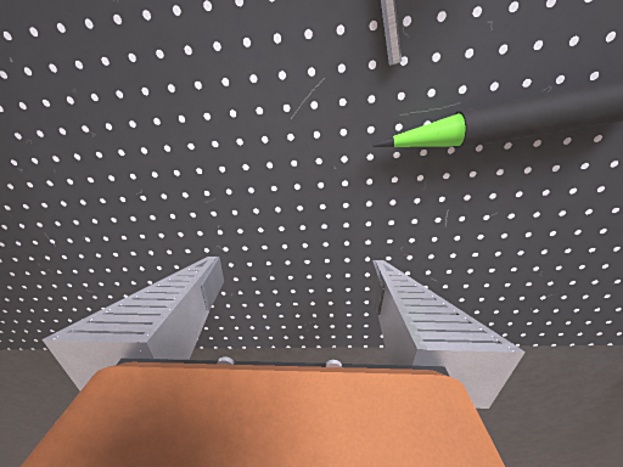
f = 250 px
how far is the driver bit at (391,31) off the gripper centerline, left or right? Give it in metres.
0.043m to the right
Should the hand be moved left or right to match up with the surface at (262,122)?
left
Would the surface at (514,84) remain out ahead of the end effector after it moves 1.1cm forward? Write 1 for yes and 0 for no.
1
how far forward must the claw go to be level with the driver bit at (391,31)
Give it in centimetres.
about 1.9cm
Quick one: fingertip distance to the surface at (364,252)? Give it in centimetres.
about 5.5cm
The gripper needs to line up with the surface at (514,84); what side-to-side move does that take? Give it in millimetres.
105mm to the right
